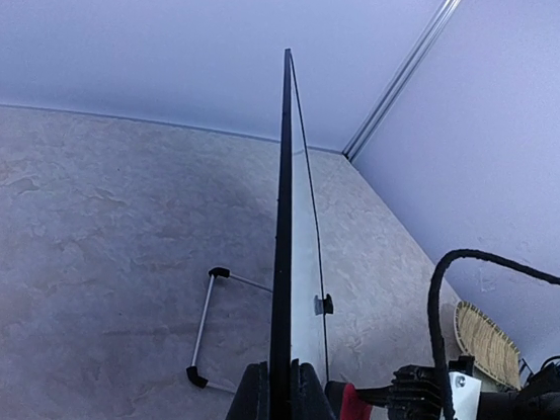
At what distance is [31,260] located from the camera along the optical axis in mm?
316

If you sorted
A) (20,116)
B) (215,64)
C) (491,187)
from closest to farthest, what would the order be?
1. (20,116)
2. (215,64)
3. (491,187)

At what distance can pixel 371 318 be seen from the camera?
522 mm

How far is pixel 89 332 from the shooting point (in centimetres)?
30.0

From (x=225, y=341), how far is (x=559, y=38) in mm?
894

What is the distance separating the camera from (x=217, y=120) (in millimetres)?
740

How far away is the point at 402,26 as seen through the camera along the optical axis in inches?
30.78

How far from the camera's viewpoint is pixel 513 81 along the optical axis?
672mm

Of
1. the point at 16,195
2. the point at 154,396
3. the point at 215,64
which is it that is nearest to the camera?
the point at 154,396

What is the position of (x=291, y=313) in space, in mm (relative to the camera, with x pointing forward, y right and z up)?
(109, 4, -32)

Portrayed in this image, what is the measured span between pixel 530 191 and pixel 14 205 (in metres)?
0.92

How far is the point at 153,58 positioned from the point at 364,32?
18.80 inches

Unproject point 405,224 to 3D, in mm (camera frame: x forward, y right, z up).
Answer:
(913, 334, -39)

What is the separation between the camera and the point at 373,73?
0.86m

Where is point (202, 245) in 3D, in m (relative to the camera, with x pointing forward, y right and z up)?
(0.468, -0.104, -0.047)

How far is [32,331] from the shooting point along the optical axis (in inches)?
10.45

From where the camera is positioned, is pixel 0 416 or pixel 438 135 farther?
pixel 438 135

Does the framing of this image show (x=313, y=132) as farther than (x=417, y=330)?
Yes

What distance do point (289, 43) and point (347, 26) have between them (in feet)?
0.49

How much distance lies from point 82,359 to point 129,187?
265 mm

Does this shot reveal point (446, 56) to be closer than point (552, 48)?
No

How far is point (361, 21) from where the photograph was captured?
0.72 metres

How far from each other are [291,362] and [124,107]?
0.63 m
